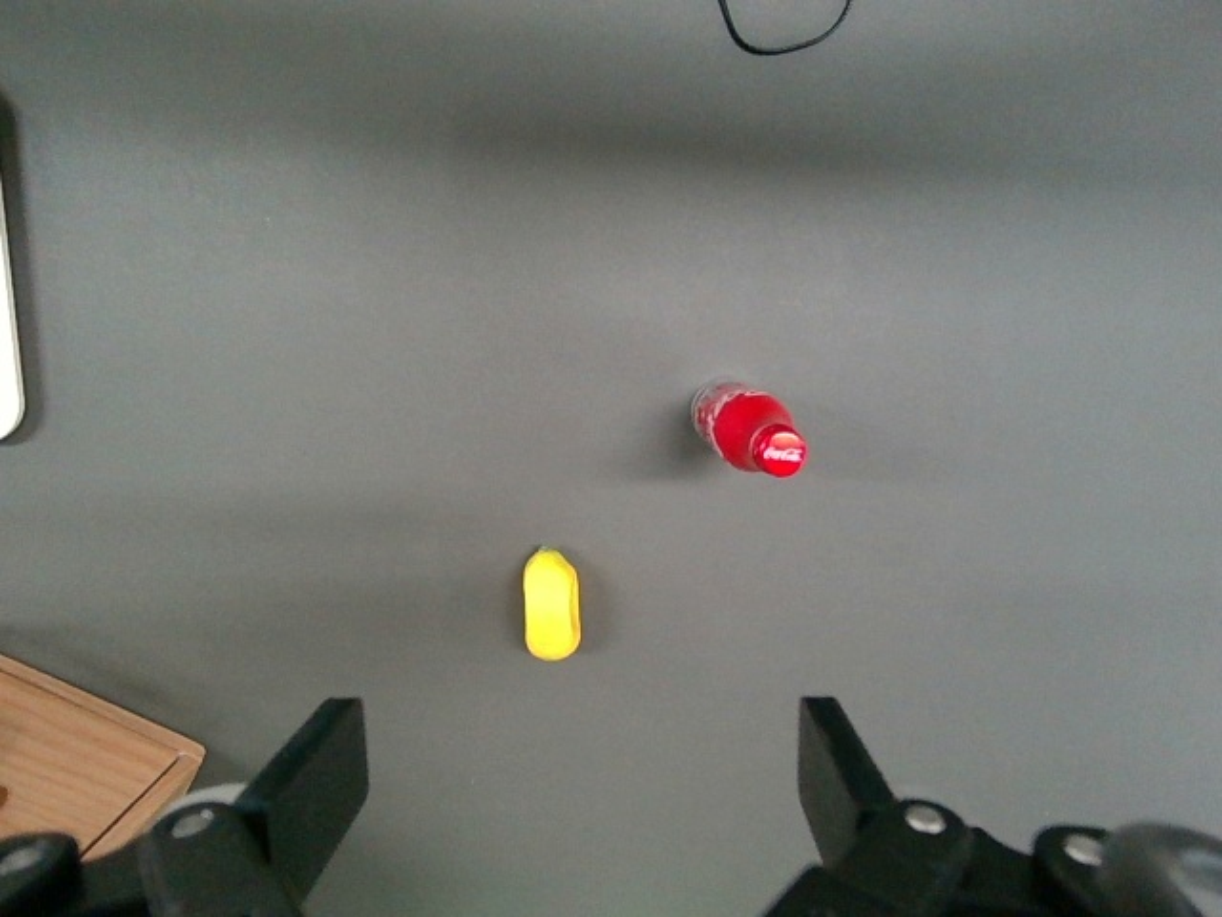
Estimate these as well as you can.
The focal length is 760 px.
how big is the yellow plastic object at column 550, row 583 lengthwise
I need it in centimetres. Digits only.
8.4
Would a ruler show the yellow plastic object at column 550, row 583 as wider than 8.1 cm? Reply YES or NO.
NO
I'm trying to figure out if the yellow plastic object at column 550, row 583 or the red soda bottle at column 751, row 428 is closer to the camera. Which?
red soda bottle
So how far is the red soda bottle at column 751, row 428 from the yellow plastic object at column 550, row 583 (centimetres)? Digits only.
20.6
